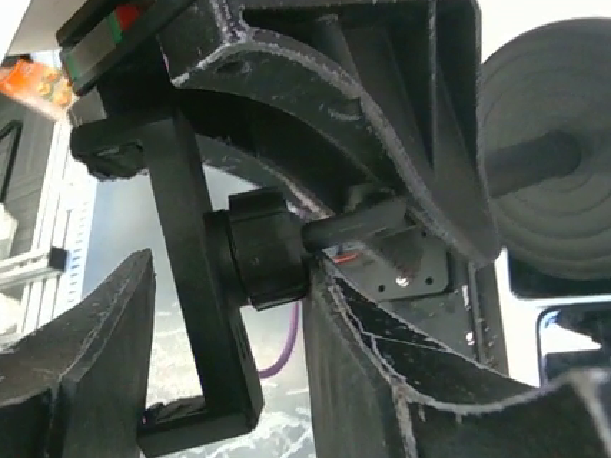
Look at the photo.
Given pixel [560, 76] and pixel [26, 85], return the one farther from the camera. Pixel [26, 85] lies farther out.
How far from the camera would you say pixel [186, 45] is (millimetres)? Looks like 115 mm.
For this image, determine the depth of pixel [140, 372]. Report lengths in millimetres. About 118 mm from the camera.
What's the z-distance of pixel [522, 122] from the camera (millimetres)? It's about 276 mm away.
What depth does the camera see pixel [73, 123] at (millimetres)? Pixel [73, 123] sits about 153 mm away.
